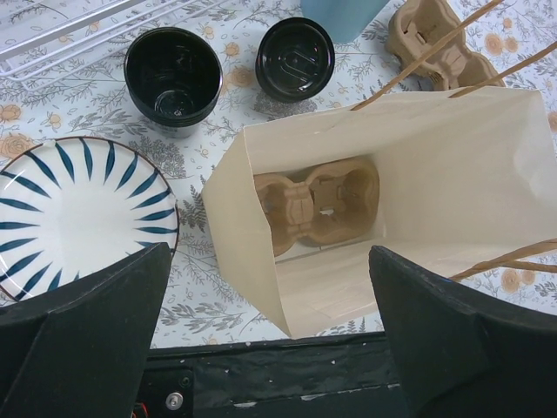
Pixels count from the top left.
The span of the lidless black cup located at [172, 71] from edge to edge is 9.0 cm.
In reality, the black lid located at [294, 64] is 8.9 cm wide.
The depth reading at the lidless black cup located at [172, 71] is 36.8 cm.
